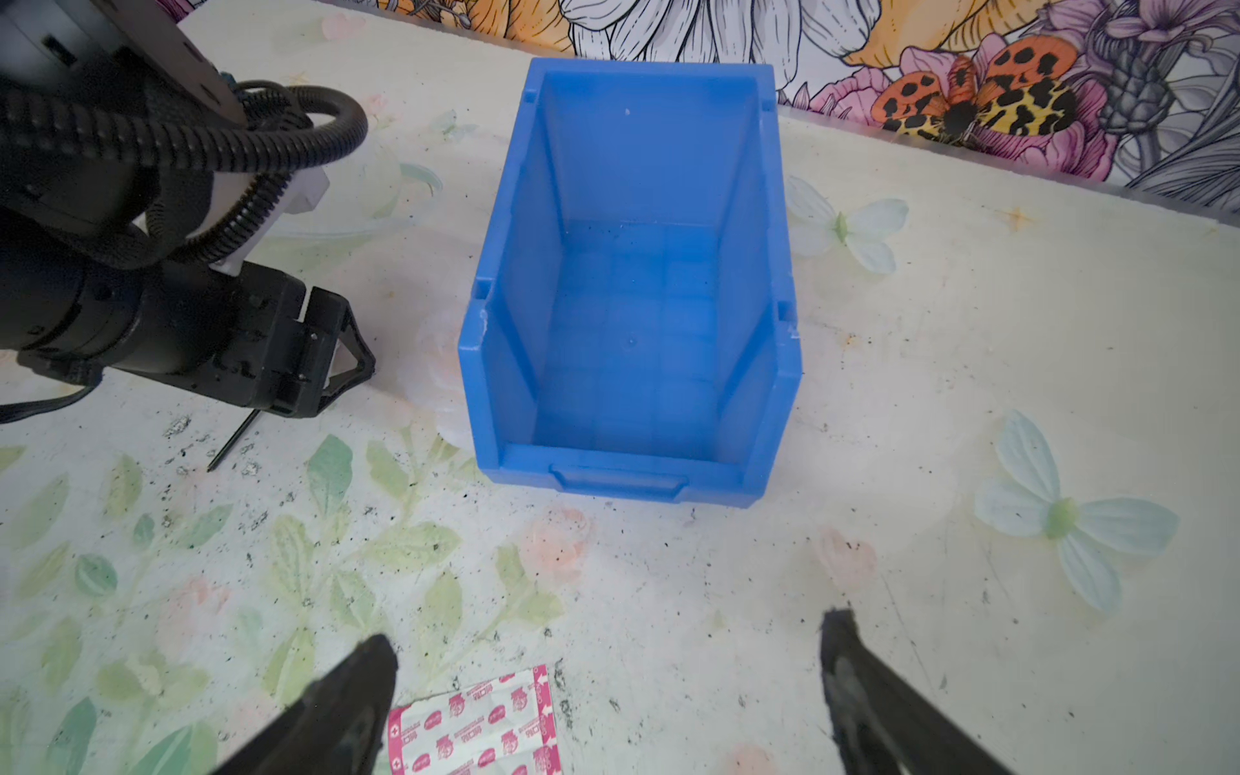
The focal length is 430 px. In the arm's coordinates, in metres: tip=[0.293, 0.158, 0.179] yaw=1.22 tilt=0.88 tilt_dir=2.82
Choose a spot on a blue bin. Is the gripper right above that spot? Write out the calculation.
Blue bin: at (518, 269)
Where the gripper would land: (618, 628)
Offset right in the picture: about -0.052 m
Offset up in the picture: about 0.174 m
Picture right, in the arm's axes = (cos(yaw), sin(yaw)) = (cos(1.22), sin(1.22)) = (0.344, 0.939)
Picture up, in the arm's axes = (-sin(yaw), cos(yaw)) = (-0.939, 0.344)
Move = offset right * picture right + offset up * picture up = -0.052 * (0.344, 0.939) + 0.174 * (-0.939, 0.344) = (-0.181, 0.011) m
Target = tip + move = (0.293, 0.158) + (-0.181, 0.011) = (0.112, 0.169) m
Length of the move = sqrt((-0.181)^2 + 0.011^2) = 0.181 m
Lined up (within 0.02 m)? 0.181 >= 0.02, so no
